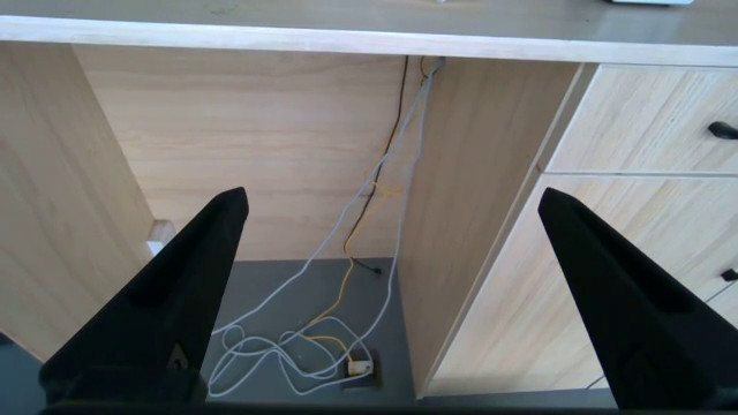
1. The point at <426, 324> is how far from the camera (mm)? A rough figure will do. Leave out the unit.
916
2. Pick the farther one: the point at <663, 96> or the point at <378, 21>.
point at <663, 96>
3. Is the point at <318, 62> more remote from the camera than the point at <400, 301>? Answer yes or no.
no
